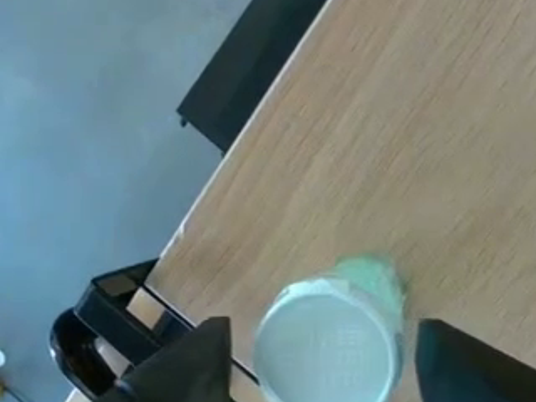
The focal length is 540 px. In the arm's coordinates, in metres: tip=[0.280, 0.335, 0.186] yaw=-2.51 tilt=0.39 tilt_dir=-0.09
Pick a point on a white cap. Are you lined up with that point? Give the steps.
White cap: at (329, 352)
Where the gripper would land: (334, 345)
Gap right in the picture ≈ 0.002 m
Gap up in the picture ≈ 0.002 m
Picture right, in the arm's axes = (cos(yaw), sin(yaw)) = (cos(-2.51), sin(-2.51)) = (-0.807, -0.590)
Picture up, in the arm's axes = (-sin(yaw), cos(yaw)) = (0.590, -0.807)
Move = gap right × picture right + gap up × picture up = 0.002 × (-0.807, -0.590) + 0.002 × (0.590, -0.807) = (0.000, -0.003) m
Target = tip + move = (0.280, 0.335) + (0.000, -0.003) = (0.280, 0.332) m
Length of the move = √(0.000² + (-0.003)²) = 0.003 m
Lined up (within 0.02 m)? 0.003 < 0.02, so yes
